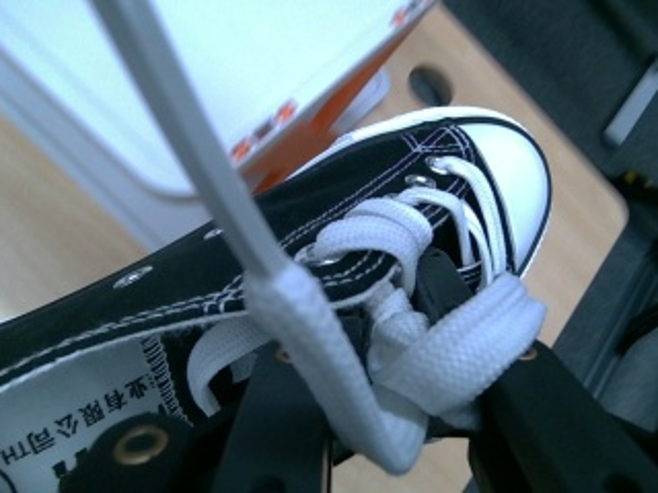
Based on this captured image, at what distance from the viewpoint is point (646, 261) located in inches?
50.67

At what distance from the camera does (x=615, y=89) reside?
140.4 centimetres

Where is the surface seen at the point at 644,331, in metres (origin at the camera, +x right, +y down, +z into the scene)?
(0.858, 0.232, 1.183)

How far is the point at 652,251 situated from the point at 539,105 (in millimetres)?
551

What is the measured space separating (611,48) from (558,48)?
230mm

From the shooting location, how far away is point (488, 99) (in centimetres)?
45.2

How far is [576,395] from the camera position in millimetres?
60

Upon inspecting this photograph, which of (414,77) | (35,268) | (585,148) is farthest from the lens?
(585,148)

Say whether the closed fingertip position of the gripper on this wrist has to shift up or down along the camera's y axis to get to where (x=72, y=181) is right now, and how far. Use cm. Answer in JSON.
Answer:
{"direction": "up", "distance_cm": 5.4}

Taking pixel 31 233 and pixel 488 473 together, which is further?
pixel 31 233

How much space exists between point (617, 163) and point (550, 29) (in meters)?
0.469

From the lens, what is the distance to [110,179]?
32.2cm

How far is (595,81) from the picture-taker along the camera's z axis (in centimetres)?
138.5

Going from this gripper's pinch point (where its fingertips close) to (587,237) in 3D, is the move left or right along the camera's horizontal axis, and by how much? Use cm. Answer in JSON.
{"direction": "right", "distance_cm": 25.4}

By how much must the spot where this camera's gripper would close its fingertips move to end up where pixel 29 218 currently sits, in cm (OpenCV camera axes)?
(-21.5, -2.7, 19.4)

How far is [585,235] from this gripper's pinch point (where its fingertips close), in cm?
42.3

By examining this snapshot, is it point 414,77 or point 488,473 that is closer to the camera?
point 488,473

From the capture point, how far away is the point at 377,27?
200 millimetres

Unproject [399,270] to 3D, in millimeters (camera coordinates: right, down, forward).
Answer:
(14, 5, 89)

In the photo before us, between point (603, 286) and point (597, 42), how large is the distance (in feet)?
2.663

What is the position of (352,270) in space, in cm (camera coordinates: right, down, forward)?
(0.5, 0.5, 8.7)

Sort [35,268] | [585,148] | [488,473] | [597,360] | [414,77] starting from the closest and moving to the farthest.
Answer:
1. [488,473]
2. [35,268]
3. [414,77]
4. [597,360]
5. [585,148]

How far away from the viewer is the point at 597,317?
120.3 cm

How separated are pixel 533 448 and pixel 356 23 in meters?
0.195

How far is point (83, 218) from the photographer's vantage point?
0.316 metres

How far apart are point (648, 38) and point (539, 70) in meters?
0.539

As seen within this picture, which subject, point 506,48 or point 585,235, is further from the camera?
point 506,48
